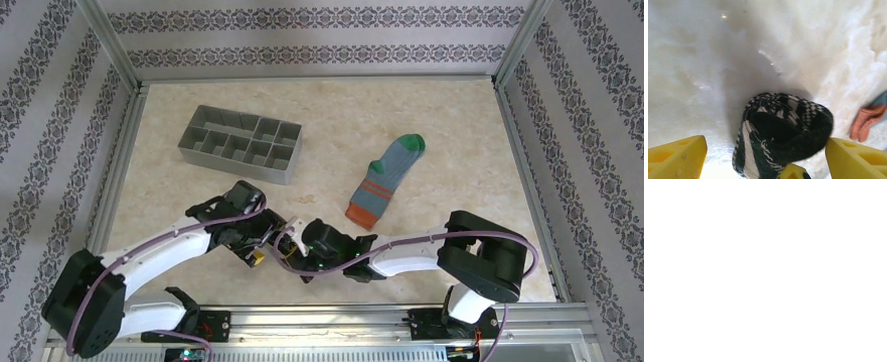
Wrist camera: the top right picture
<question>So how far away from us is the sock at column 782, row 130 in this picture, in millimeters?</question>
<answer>I'd say 89 millimeters.</answer>
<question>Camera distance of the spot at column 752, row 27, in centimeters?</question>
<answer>9.1 centimeters or so.</answer>
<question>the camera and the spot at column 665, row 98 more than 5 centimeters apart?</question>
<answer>yes</answer>
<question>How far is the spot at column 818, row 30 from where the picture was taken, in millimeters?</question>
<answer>Depth: 113 millimeters.</answer>
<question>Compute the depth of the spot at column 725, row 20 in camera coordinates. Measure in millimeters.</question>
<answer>Depth: 83 millimeters.</answer>
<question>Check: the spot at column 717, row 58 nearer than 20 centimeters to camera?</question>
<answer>yes</answer>
